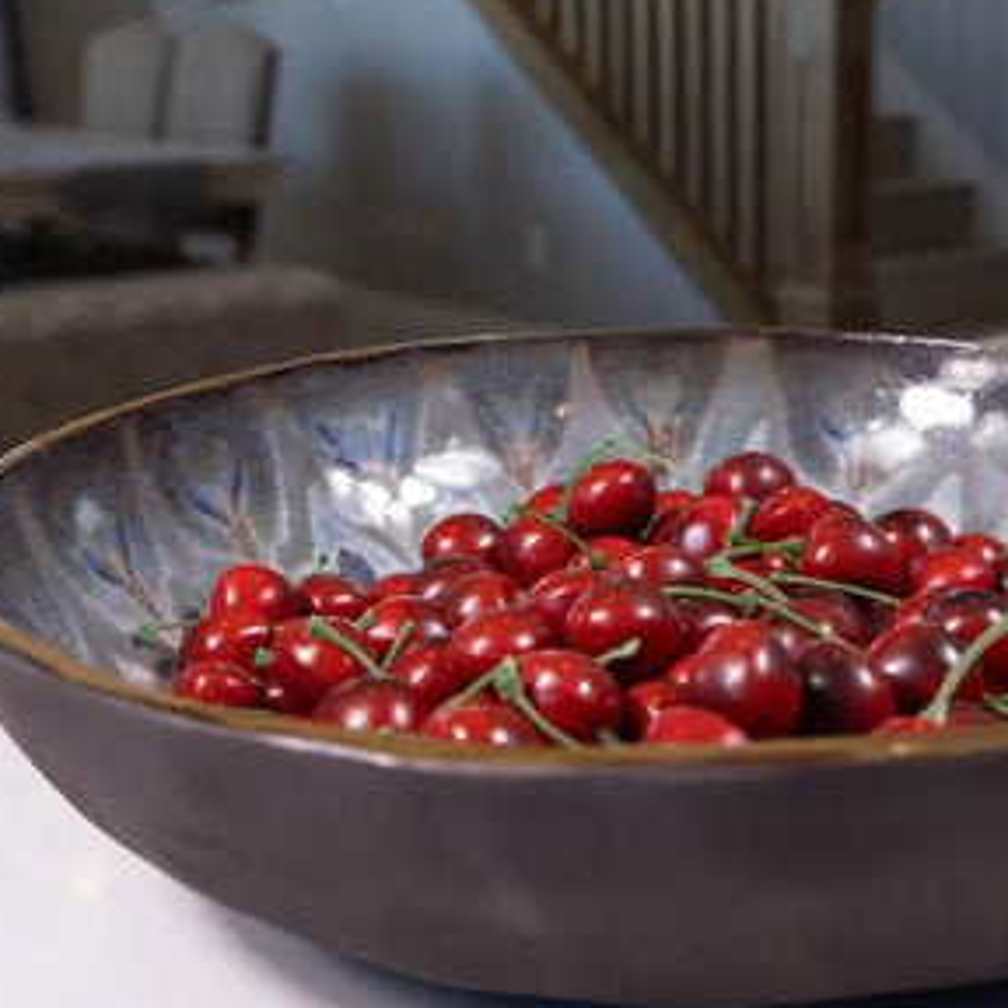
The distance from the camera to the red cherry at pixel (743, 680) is 603 millimeters.
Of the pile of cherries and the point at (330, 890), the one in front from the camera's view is the point at (330, 890).
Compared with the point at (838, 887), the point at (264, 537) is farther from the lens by 241 millimeters.
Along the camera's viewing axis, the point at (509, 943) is 570 millimeters out.
